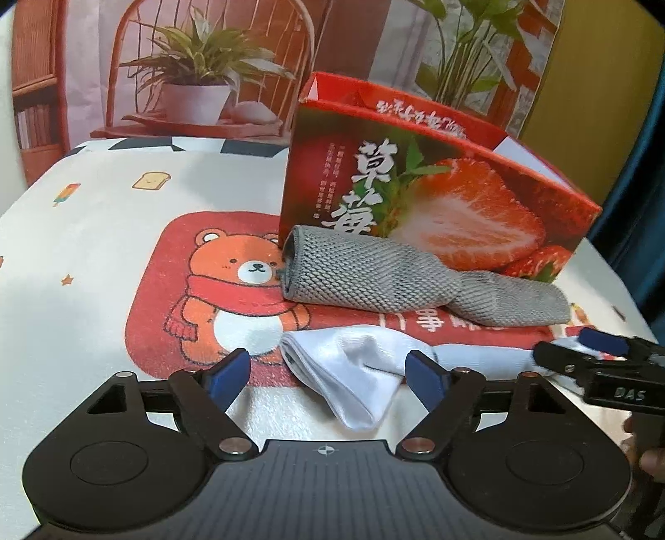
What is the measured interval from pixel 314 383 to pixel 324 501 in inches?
4.70

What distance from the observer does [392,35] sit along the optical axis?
438 millimetres

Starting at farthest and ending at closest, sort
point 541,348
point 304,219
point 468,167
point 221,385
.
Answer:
point 304,219, point 468,167, point 541,348, point 221,385

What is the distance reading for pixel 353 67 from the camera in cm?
48.8

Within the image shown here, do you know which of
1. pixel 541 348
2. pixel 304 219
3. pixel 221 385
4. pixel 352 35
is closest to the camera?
pixel 221 385

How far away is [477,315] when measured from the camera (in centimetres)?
24.2

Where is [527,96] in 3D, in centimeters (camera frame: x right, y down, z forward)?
(46.1, -42.4, 50.9)

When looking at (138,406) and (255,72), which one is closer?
(138,406)

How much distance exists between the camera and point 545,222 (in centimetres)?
23.2

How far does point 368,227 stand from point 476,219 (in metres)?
0.094

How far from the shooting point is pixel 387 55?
0.469 m

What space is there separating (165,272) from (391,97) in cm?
34.8

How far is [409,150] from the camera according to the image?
200mm

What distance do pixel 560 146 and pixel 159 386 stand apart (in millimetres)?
842

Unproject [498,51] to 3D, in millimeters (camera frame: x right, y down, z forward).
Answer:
(361, -481, 443)

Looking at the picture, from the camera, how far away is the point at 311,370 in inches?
6.32

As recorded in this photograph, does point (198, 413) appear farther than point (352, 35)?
No

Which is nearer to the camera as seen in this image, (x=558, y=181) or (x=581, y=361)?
(x=581, y=361)

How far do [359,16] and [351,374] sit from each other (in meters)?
0.585

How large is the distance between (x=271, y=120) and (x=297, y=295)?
48.2 centimetres

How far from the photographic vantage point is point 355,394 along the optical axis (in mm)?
157

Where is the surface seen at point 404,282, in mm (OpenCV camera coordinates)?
(57, 2, 225)

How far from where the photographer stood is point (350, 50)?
461mm
